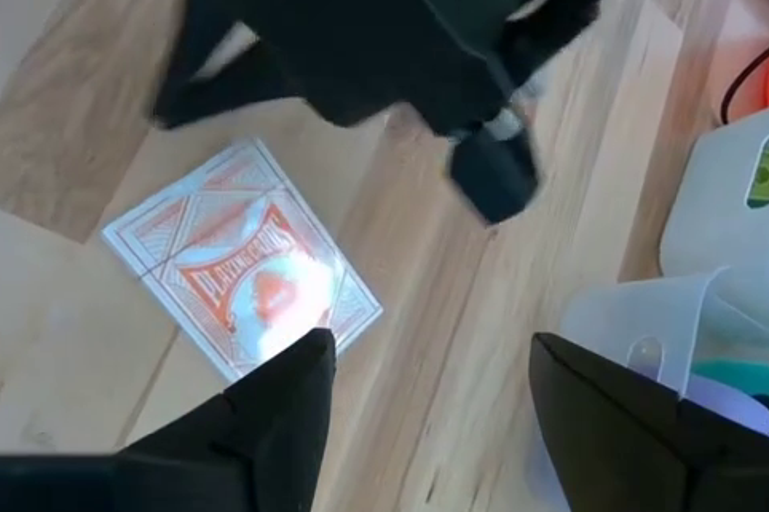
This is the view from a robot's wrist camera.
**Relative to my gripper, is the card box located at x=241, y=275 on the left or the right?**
left

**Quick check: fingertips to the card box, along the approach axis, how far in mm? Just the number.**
104

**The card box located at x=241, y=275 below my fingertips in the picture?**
no

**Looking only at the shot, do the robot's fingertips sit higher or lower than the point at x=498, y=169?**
lower

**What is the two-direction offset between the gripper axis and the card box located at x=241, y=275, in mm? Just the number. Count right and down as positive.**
[-70, 25]

